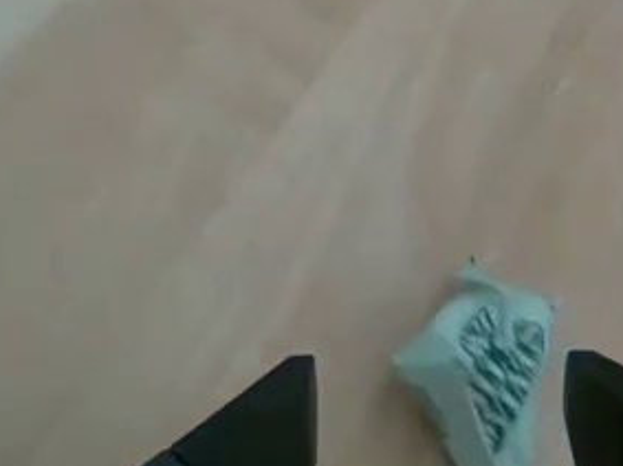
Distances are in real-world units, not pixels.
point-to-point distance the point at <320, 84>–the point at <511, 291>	2.4 inches
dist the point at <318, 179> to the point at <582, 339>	2.8 inches
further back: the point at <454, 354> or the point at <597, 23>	the point at <597, 23>
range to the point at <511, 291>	5.7 inches
